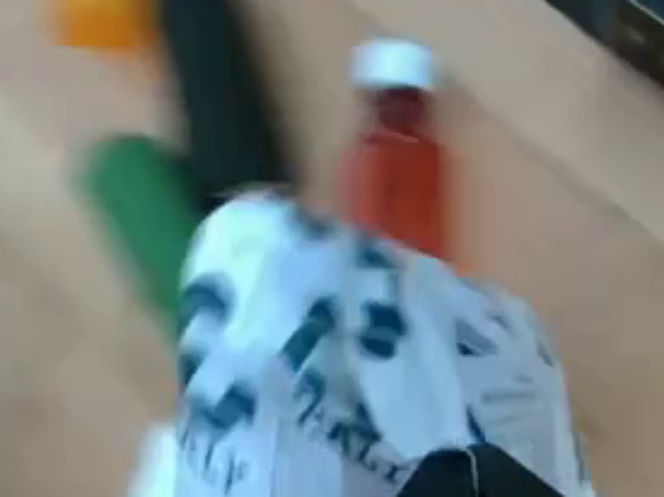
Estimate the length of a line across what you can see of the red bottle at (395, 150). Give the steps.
Actual size ~ 3.4 cm
Opposite edges: (352, 153), (441, 147)
Size in pixels = sqrt((441 - 352)**2 + (153 - 147)**2) = 89 px
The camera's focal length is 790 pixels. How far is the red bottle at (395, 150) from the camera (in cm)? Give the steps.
Depth = focal length * actual size / size in pixels = 790 * 3.4 / 89 = 30.2 cm
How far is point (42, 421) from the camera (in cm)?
37.0
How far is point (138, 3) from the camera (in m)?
0.347
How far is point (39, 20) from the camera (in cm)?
38.8
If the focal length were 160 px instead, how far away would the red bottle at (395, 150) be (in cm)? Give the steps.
Depth = focal length * actual size / size in pixels = 160 * 3.4 / 89 = 6.1 cm
